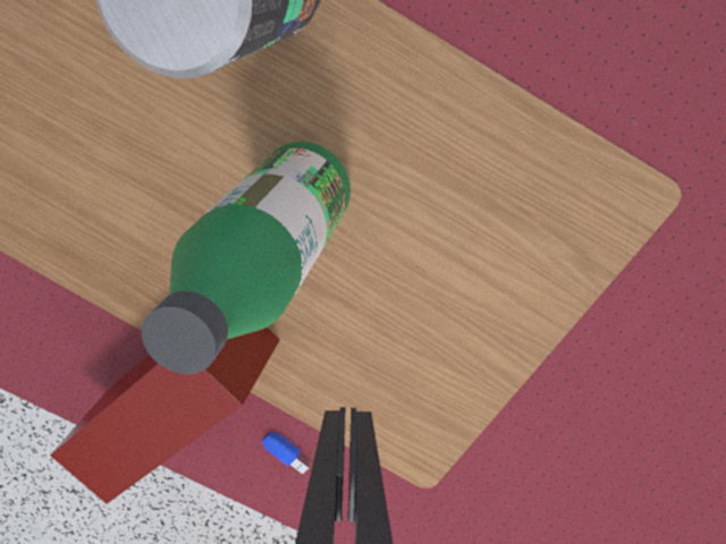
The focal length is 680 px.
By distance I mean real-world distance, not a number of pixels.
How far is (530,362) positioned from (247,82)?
247mm

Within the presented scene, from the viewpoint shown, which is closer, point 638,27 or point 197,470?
point 638,27

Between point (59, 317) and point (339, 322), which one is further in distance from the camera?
point (59, 317)

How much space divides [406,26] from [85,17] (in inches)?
7.44

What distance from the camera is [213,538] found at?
1.748 meters

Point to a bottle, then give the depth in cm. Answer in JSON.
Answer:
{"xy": [247, 255], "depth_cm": 28.7}

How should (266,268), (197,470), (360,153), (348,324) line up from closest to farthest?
(266,268)
(360,153)
(348,324)
(197,470)

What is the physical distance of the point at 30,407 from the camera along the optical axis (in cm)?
166.9

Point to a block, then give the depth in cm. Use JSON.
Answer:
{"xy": [159, 415], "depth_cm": 42.4}

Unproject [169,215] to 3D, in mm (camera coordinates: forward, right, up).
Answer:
(447, -126, 37)

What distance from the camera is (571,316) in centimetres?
42.3

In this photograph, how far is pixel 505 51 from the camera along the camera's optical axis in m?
0.364

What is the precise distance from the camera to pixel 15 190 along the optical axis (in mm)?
462

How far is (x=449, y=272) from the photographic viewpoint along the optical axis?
42.6 cm

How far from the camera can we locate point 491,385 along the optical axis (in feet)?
1.497

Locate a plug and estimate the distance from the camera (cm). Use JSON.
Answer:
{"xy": [285, 451], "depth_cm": 50.6}

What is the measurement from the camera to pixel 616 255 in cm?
40.0

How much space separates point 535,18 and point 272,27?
142mm

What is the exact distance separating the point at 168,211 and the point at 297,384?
5.92 inches

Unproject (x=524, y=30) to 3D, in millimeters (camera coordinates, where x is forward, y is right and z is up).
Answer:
(358, 85, 127)
